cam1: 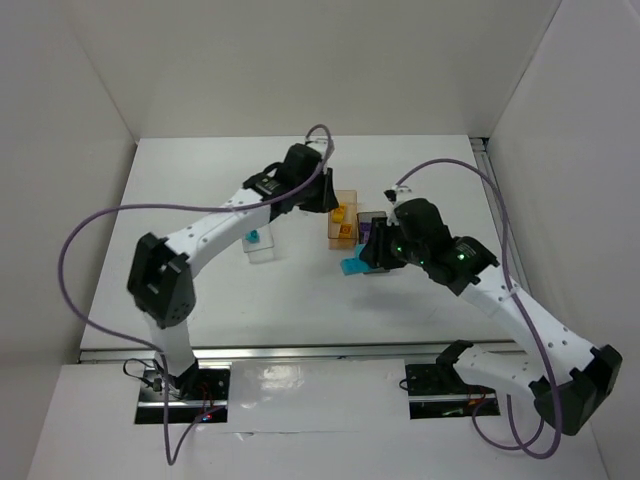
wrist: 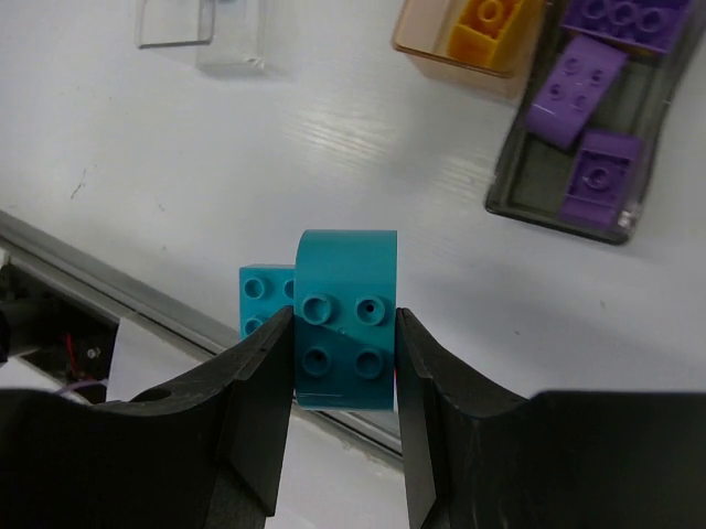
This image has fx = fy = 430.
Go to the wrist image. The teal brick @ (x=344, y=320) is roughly 3.0 cm across.
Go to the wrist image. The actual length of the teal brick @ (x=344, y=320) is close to 5.6 cm.
